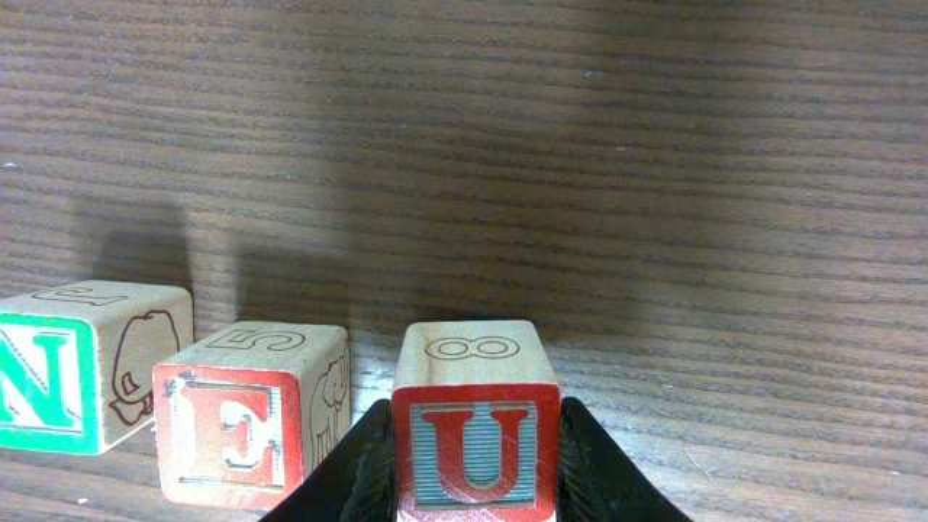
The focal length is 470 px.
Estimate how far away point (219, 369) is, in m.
0.09
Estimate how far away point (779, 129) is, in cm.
10.4
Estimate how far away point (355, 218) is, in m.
0.11
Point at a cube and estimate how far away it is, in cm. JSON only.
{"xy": [253, 398], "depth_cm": 9.1}
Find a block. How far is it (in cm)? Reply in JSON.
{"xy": [474, 384], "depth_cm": 8.0}
